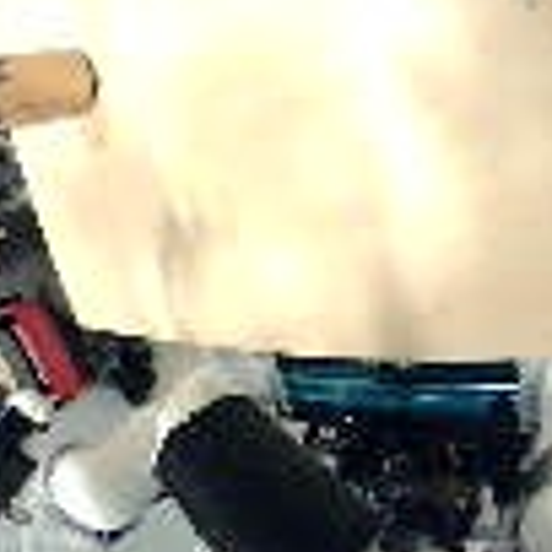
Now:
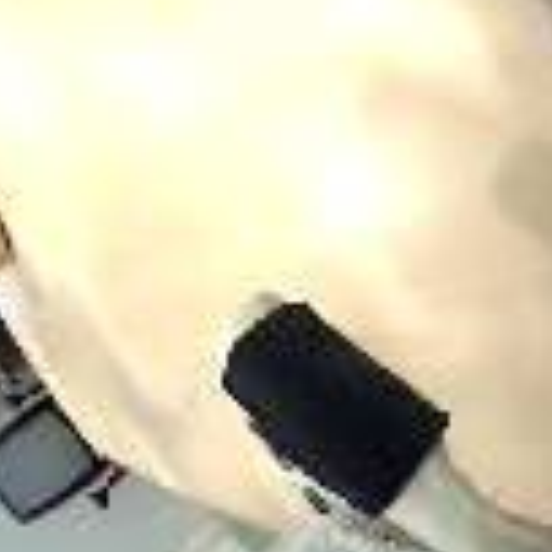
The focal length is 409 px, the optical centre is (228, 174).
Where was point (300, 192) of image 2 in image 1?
[382, 20]
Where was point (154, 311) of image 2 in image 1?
[246, 118]
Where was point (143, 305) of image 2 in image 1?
[238, 116]
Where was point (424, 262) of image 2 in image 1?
[438, 55]
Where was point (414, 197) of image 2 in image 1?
[437, 22]
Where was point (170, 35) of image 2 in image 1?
out of view
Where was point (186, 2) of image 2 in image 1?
out of view
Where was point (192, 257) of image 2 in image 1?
[298, 67]
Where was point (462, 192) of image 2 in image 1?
[458, 20]
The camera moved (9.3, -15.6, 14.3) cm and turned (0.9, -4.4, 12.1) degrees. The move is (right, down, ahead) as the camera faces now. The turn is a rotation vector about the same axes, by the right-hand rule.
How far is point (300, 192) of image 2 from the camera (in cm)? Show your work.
Same point in image 1: (382, 20)
Lens distortion: too large to triangulate
Estimated depth ≈ 16.4 cm
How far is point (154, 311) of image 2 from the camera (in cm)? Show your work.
Same point in image 1: (246, 118)
Lens distortion: small
Corrected for the turn = (246, 118) rotated by (-0.9, 4.4, -12.1) degrees = (266, 118)
Disparity in y = 118 - 311 = -193 px
Pixels from centre = 118 - 174 = -56 px
Depth = (focal length * move down - pixels from centre * move ahead) / disparity = (409 * (-15.6) - (-56) * 14.3) / (-193) = (-6380.4 - (-800.8)) / (-193) = -5579.6 / (-193) = 28.9 cm
